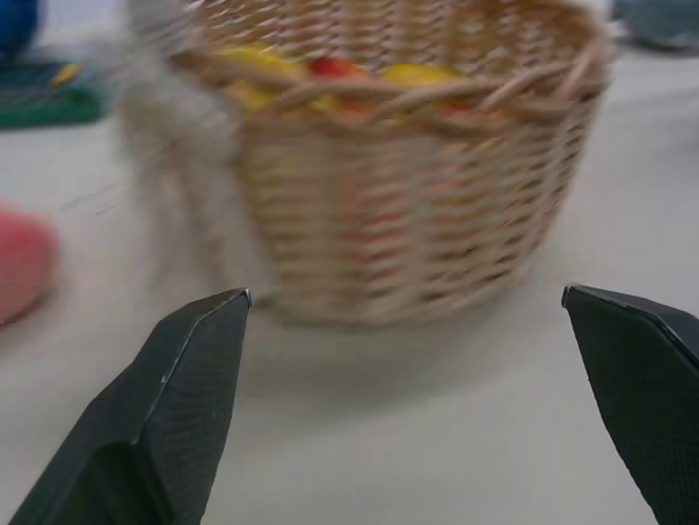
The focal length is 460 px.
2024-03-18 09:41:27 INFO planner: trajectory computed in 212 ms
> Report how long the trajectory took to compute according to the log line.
The trajectory was computed in 212 ms.
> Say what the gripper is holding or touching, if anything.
Nothing
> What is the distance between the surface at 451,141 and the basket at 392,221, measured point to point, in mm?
31mm
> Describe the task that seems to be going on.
The open gripper seems to be near a wicker basket, perhaps to pick something up or put something in it, but the exact task isn't clear.
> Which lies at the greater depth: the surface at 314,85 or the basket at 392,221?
the basket at 392,221
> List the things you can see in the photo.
Wicker basket with colourful contents, pale tassel or cord, pinkish-red object, green item, blue object, grey object, white surface, gripper fingers
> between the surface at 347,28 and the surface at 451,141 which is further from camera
the surface at 347,28
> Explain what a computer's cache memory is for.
Cache memory keeps frequently used data close to the processor so it can be accessed faster than from main memory.
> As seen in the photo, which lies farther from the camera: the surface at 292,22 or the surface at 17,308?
the surface at 292,22
